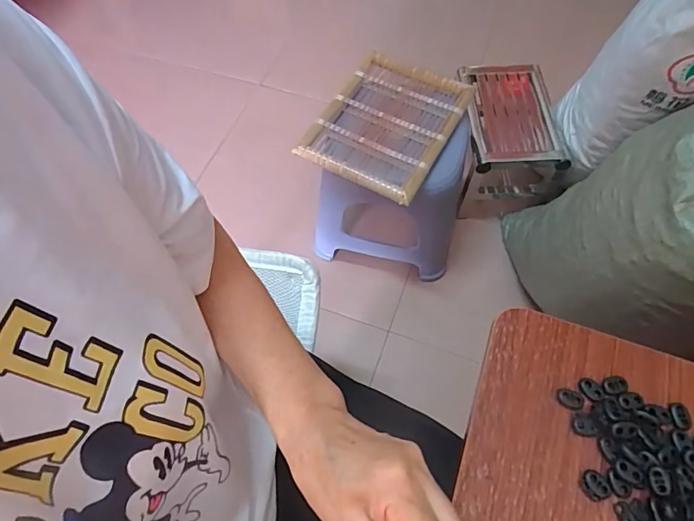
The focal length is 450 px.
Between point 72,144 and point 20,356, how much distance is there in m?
0.097

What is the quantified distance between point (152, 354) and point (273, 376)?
0.086 meters

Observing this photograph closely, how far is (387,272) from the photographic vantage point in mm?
1033

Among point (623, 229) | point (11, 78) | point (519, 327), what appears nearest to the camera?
point (11, 78)

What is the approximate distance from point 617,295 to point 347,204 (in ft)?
1.584

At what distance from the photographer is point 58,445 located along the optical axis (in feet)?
0.668

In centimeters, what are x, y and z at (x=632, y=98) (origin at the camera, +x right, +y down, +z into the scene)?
(47.0, -26.6, 73.5)

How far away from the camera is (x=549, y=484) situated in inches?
14.23

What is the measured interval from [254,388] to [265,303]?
0.068 meters

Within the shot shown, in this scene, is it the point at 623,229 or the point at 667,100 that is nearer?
the point at 623,229

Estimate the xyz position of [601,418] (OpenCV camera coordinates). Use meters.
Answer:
(0.212, 0.132, 0.373)

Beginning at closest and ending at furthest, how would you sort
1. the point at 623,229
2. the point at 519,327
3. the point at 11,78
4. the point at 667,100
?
the point at 11,78
the point at 519,327
the point at 623,229
the point at 667,100

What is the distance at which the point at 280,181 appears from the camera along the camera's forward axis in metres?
1.698

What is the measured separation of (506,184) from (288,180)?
2.887 ft

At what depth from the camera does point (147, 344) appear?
25.2cm

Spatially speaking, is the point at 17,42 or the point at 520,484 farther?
the point at 520,484

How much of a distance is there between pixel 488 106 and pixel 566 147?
24.6 cm

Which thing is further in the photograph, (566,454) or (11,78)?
(566,454)

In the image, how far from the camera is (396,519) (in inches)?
9.36

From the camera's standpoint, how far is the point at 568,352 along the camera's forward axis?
40.9cm

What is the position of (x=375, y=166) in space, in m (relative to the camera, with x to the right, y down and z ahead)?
(0.052, -0.168, 0.806)

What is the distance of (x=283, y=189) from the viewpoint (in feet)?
5.622

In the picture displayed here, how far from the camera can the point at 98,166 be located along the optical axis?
0.219 m
